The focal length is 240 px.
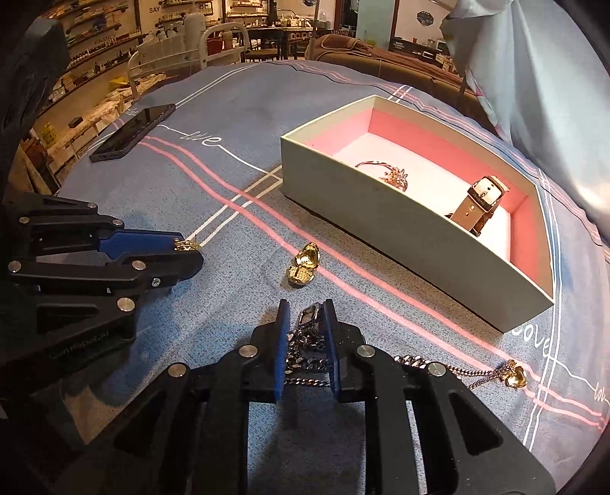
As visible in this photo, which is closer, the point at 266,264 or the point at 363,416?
the point at 363,416

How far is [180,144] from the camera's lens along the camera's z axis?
0.21 m

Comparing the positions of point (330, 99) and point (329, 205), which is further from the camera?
point (330, 99)

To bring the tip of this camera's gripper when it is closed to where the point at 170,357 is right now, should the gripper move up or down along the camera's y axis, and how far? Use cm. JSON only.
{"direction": "down", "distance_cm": 2.3}

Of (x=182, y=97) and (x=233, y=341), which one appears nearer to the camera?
(x=233, y=341)

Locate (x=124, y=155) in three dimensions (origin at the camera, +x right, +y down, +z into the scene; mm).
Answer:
(-227, -114, 213)

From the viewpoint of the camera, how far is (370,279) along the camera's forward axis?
0.452ft

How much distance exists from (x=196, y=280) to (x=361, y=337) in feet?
0.33

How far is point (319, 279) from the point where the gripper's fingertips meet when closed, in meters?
0.02

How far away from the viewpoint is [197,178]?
0.602 ft

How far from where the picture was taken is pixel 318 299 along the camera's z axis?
13.1cm

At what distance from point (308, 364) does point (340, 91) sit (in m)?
0.37

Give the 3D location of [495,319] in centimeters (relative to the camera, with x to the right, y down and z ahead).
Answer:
(12.5, 4.8, 11.0)

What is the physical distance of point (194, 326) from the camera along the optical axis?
0.11 m

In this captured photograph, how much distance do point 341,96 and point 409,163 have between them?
17.3 centimetres

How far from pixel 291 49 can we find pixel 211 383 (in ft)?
12.28

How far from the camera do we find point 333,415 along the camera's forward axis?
0.301 feet

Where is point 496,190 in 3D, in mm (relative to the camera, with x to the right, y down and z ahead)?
(121, -35, 108)

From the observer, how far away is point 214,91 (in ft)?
1.05

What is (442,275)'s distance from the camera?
4.86 inches

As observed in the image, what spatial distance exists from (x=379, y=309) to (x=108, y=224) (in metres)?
0.16

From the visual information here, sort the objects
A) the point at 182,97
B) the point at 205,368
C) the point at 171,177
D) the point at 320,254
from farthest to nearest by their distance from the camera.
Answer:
the point at 182,97 → the point at 171,177 → the point at 320,254 → the point at 205,368

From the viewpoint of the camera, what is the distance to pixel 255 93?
1.001 feet

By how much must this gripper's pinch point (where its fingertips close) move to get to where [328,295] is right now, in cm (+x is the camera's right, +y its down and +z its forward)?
(1.3, -0.8, 0.3)

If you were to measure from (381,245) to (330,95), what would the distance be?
0.28 m

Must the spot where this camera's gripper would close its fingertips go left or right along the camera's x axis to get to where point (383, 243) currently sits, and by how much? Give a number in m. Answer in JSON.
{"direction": "right", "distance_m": 0.048}

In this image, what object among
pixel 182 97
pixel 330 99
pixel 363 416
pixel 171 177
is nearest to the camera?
pixel 363 416
